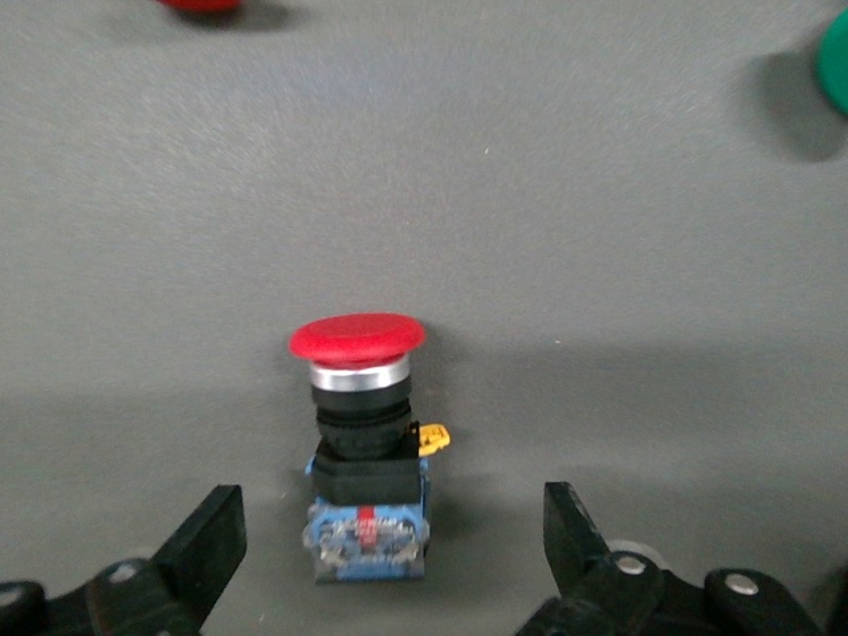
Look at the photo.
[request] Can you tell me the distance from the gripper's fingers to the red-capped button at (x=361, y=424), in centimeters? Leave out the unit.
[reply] 4.0
